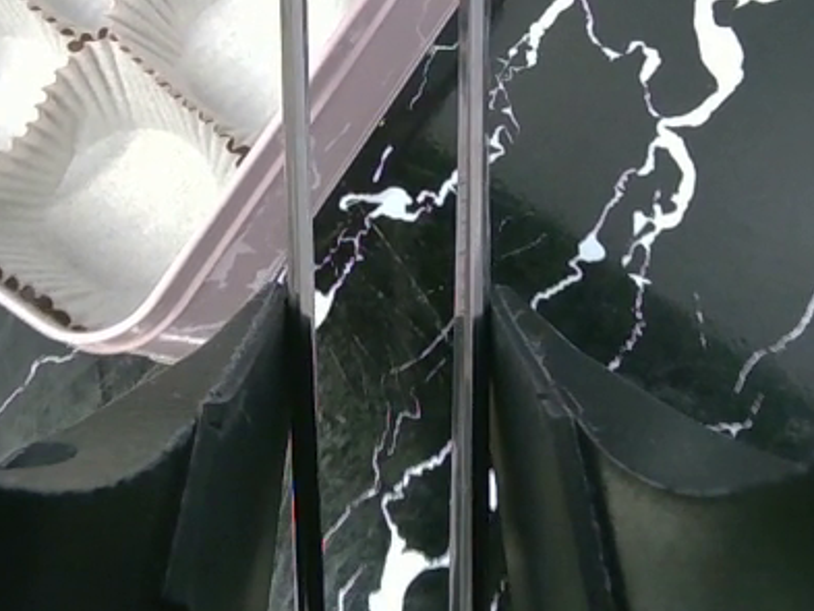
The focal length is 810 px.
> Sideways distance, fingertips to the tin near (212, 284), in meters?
0.041 to the left
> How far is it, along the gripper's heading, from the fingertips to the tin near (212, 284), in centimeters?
2.7
